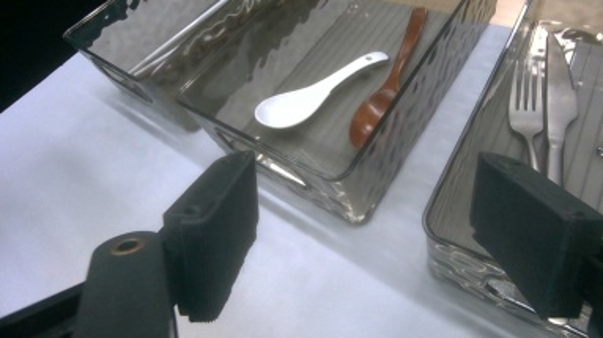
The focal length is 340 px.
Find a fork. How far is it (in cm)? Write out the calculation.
Pixel: (525, 106)
Endpoints: (509, 115), (542, 115)
Apparent size = 542 − 509 = 33 px
True size ≈ 2.4 cm
Distance from the camera = focal length × true size / apparent size = 340 × 2.4 / 33 = 24.7 cm
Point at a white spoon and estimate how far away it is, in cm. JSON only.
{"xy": [285, 109], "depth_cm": 29.7}
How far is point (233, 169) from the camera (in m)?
0.085
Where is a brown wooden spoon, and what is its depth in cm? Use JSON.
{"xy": [373, 106], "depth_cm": 27.6}
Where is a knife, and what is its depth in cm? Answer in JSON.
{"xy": [562, 96], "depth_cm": 26.2}
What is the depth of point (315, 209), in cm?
26.2
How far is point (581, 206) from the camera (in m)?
0.070
